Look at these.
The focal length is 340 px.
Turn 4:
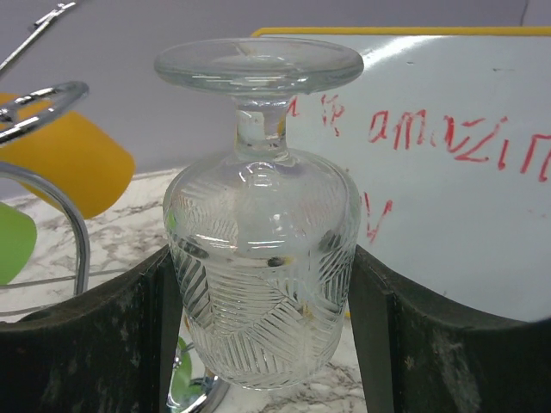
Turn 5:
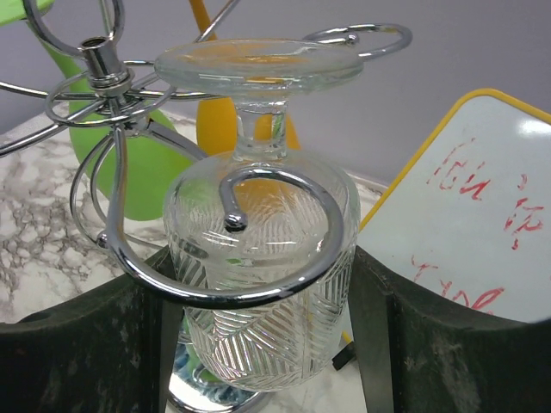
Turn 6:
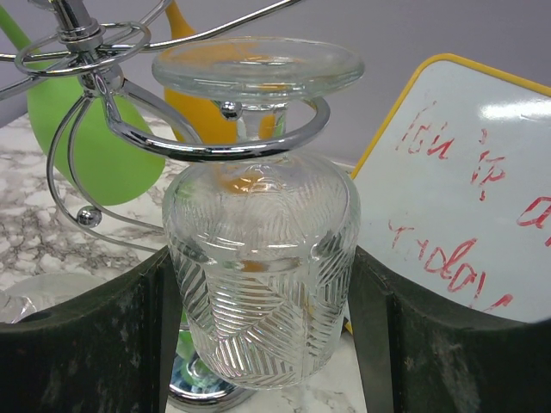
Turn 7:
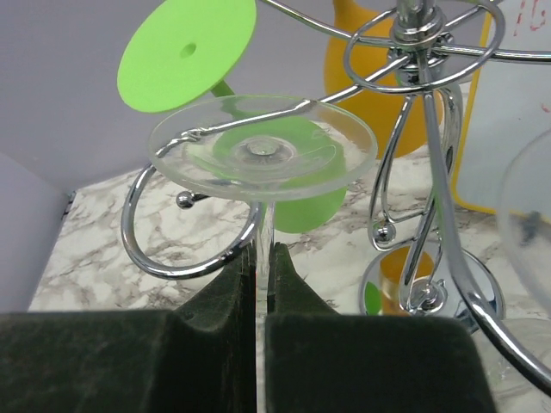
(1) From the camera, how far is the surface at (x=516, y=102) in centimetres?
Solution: 33.7 cm.
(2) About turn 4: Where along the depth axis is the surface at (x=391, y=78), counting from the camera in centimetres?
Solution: 29.6 cm.
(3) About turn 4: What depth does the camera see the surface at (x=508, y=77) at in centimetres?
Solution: 25.4 cm.
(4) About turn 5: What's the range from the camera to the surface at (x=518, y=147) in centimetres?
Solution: 27.5 cm.
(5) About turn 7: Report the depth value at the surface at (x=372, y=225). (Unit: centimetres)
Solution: 18.4 cm.
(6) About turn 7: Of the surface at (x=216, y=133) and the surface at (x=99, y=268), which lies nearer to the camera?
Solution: The surface at (x=216, y=133).
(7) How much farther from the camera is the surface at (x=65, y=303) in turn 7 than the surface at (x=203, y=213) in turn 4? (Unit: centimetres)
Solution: 47.0 cm.
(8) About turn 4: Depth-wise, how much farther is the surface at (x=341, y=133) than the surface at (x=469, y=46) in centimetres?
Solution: 6.4 cm.
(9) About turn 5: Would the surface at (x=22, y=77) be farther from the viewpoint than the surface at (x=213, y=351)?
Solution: Yes.
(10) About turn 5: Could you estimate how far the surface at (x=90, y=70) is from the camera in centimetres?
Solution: 13.1 cm.
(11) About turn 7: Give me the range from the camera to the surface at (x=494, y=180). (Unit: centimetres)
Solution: 36.9 cm.
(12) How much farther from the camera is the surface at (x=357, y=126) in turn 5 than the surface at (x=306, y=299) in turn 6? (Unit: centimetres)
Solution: 41.0 cm.
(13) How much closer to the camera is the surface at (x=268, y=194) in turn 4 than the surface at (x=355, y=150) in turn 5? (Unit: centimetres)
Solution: 46.2 cm.
